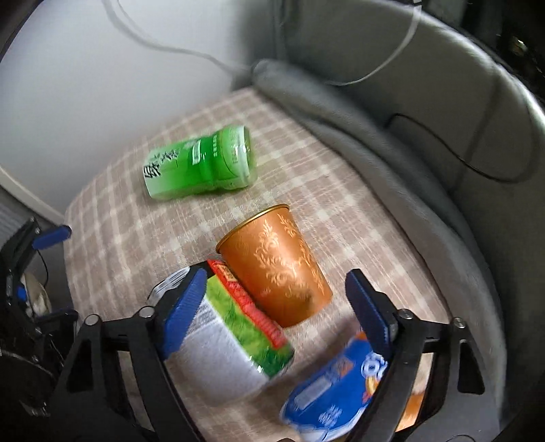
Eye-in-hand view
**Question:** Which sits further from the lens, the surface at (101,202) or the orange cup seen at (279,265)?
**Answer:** the surface at (101,202)

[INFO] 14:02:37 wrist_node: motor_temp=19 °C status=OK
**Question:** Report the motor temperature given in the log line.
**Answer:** 19 °C

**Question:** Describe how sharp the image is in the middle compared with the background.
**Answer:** The objects in the middle are fairly sharp, while the background is soft and blurry.

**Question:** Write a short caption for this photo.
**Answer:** A black gripper hovers over colourful cans on a checked cloth.

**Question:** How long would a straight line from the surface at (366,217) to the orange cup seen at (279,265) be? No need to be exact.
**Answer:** around 0.13 meters

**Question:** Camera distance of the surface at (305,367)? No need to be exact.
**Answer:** around 0.16 meters

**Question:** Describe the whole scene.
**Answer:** Several colourful can-like containers lie on a light checked cloth, including green, orange and blue ones. Black gripper parts reach in from the bottom of the view, and grey fabric and loose cables are visible around the cloth.

